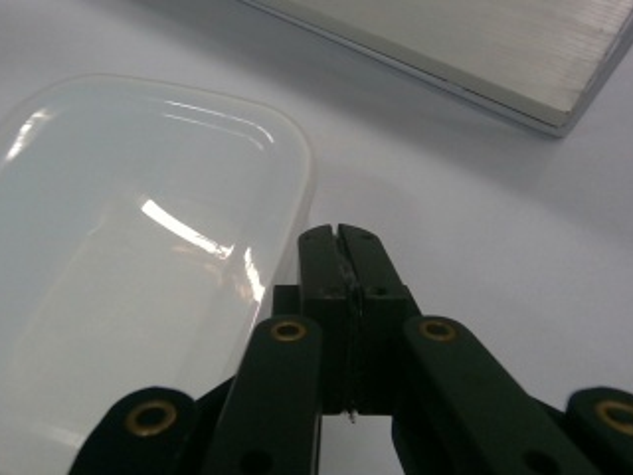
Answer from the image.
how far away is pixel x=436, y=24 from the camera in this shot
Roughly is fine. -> 242 mm
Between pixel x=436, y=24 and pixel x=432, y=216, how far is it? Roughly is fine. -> 118 mm
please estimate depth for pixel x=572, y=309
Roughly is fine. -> 176 mm
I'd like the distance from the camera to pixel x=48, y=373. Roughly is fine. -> 168 mm
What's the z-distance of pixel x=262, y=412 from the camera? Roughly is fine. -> 54 mm
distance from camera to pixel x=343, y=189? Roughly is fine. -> 208 mm
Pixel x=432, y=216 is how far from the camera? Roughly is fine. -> 199 mm
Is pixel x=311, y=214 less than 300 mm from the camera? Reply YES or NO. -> YES
